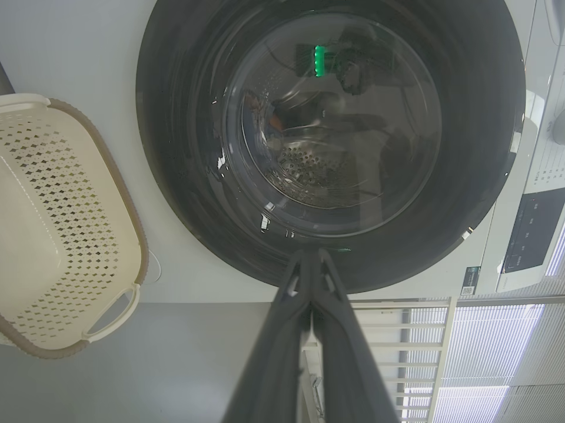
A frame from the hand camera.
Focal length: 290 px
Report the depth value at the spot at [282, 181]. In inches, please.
Approximately 18.4 inches
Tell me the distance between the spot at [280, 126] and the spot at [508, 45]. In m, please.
Approximately 0.292 metres
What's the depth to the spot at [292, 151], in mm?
Approximately 443 millimetres
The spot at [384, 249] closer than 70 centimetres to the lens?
Yes
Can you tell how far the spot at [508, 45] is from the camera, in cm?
Approximately 28.1 centimetres
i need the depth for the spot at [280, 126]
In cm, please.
Approximately 42.7 centimetres
